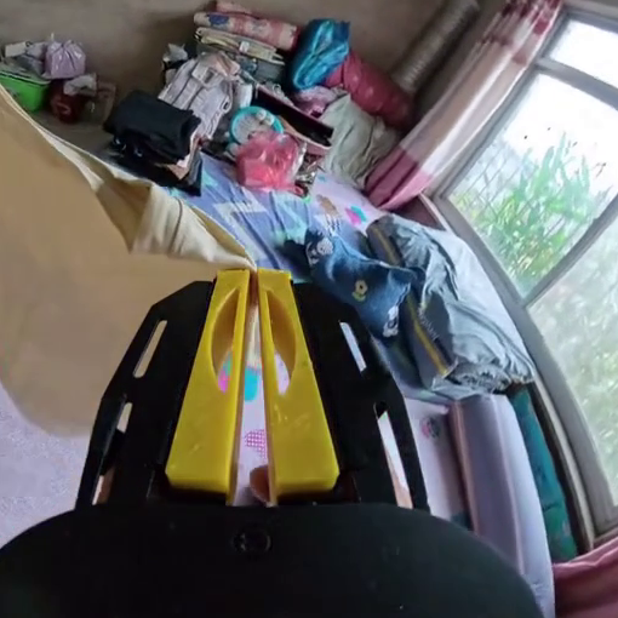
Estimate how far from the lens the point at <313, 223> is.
~5.3 ft.

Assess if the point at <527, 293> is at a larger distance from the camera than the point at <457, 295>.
Yep.

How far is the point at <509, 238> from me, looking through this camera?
~6.6 ft.

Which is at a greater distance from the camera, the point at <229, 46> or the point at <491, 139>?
The point at <491, 139>.

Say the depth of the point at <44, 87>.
~5.9 ft.

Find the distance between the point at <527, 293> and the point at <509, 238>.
~1.5 ft.

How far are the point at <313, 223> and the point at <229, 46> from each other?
~4.8 ft.

